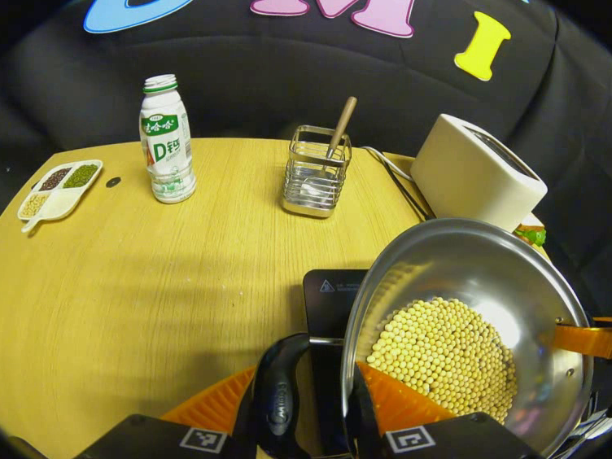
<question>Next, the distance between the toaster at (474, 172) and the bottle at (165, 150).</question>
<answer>It's about 401 millimetres.</answer>
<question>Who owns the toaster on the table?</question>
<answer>I can't tell from the photo who owns it.</answer>
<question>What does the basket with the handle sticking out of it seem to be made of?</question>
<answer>Metal wire</answer>
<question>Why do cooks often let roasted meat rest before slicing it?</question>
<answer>Resting helps the meat hold on to its juices when it is cut.</answer>
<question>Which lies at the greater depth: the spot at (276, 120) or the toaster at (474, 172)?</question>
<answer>The more distant is the spot at (276, 120).</answer>
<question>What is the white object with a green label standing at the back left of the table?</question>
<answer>It is a plastic drink bottle.</answer>
